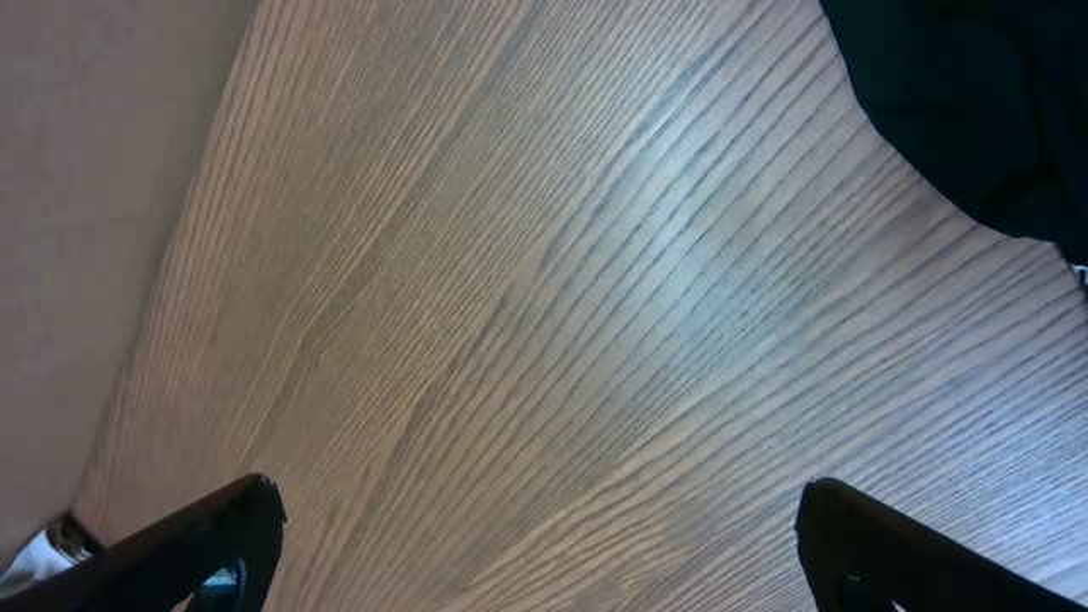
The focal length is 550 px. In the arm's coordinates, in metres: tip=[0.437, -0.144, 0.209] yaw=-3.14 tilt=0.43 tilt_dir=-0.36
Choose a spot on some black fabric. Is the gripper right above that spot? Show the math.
Black fabric: at (969, 67)
Spot straight below the gripper: (704, 266)
Offset right in the image ≈ 0.095 m
Offset up in the image ≈ 0.091 m
Image right, in the arm's axes = (cos(yaw), sin(yaw)) = (cos(-3.14), sin(-3.14)) = (-1.000, -0.002)
Image up, in the arm's axes = (-sin(yaw), cos(yaw)) = (0.002, -1.000)
Move = offset right × image right + offset up × image up = 0.095 × (-1.000, -0.002) + 0.091 × (0.002, -1.000) = (-0.095, -0.091) m
New position = tip + move = (0.437, -0.144) + (-0.095, -0.091) = (0.342, -0.235) m
Distance to move = √((-0.095)² + (-0.091)²) = 0.132 m
Lined up (within 0.02 m)? 0.132 ≥ 0.02, so no
